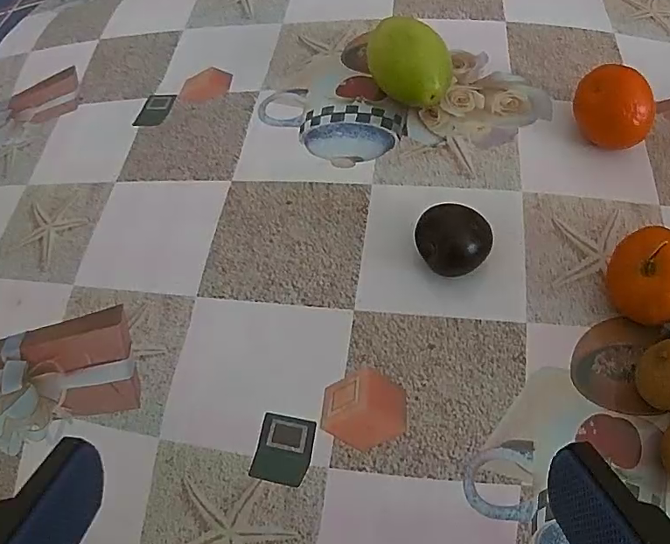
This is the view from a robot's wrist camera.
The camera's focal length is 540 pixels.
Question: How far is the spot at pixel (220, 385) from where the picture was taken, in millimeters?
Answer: approximately 199 millimeters

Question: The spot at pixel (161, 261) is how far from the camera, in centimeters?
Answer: approximately 23.2 centimeters

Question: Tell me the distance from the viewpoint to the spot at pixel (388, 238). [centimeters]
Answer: approximately 22.1 centimeters

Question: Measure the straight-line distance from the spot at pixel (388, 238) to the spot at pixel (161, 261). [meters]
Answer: approximately 0.101 meters

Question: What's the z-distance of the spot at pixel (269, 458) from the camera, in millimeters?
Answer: approximately 182 millimeters

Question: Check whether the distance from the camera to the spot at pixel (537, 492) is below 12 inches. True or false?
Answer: true

